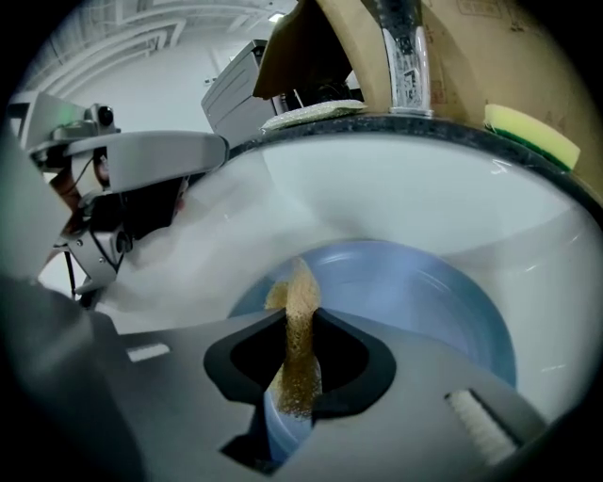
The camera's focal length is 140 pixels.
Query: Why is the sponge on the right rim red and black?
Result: It isn't; it's yellow and green
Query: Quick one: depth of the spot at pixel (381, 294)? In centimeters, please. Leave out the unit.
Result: 14.6
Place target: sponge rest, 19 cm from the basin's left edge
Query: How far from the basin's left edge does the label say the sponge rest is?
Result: 19 cm
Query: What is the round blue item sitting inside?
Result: A white basin
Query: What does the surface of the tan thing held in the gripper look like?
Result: Rough and speckled
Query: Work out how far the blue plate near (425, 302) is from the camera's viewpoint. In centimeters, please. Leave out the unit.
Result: 11.9
